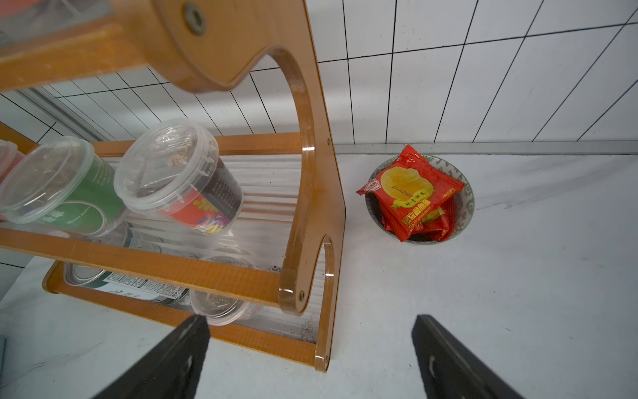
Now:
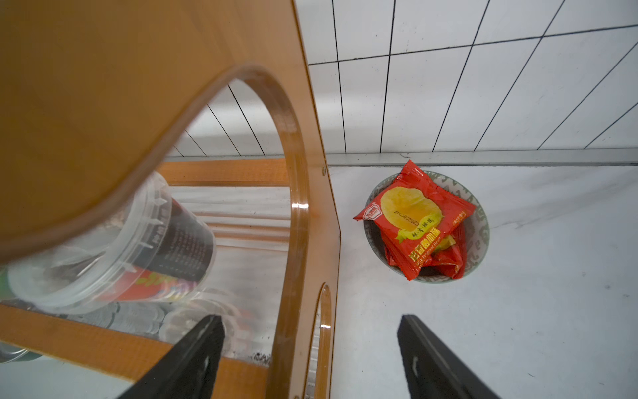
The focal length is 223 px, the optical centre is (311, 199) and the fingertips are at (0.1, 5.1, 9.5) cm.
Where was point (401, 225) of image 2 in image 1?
[397, 196]
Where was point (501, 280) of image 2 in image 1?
[487, 250]
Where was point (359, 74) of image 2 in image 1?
[366, 71]
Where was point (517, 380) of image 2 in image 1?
[495, 333]
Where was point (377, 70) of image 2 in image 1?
[382, 67]
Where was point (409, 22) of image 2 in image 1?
[409, 25]
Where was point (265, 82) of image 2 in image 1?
[285, 57]
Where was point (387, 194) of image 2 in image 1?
[386, 172]
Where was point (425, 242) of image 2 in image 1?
[417, 210]
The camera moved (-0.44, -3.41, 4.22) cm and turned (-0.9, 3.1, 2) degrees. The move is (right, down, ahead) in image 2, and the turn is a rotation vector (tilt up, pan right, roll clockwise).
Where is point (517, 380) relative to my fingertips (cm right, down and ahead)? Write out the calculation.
In image 1: (495, 333)
Lens distortion: small
With the camera's turn undone = (495, 333) rotated by (0.9, -3.1, -2) degrees = (478, 317)
Shift in y = 317 - 380 = -63 px
Pixels from centre = 317 - 199 = 118 px
Depth = (focal length * move down - pixels from centre * move ahead) / shift = (223 * (-3.41) - 118 * 4.22) / (-63) = (-760.43 - 497.96) / (-63) = -1258.39 / (-63) = 20.0 cm
Right of the camera ~ 18.5 cm
Down from the camera ~ 15.1 cm
From the fingertips = (right, down, depth) - fingertips = (18.5, 15.1, 20.0) - (0.1, 5.1, 9.5) = (18.4, 10.0, 10.5) cm
Between the fingers? no
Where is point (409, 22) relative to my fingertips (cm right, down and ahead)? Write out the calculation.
In image 1: (409, 25)
Lens distortion: small
With the camera's turn undone = (409, 25) rotated by (0.9, -3.1, -2) degrees = (390, 20)
Shift in x = 390 - 409 = -19 px
Pixels from centre = 390 - 311 = 79 px
Depth = (focal length * move right - pixels from centre * move ahead) / shift = (223 * (-0.44) - 79 * 4.22) / (-19) = (-98.12 - 333.38) / (-19) = -431.5 / (-19) = 22.7 cm
Right of the camera ~ 10.0 cm
Down from the camera ~ -16.8 cm
From the fingertips = (right, down, depth) - fingertips = (10.0, -16.8, 22.7) - (0.1, 5.1, 9.5) = (9.9, -21.9, 13.2) cm
Between the fingers? no
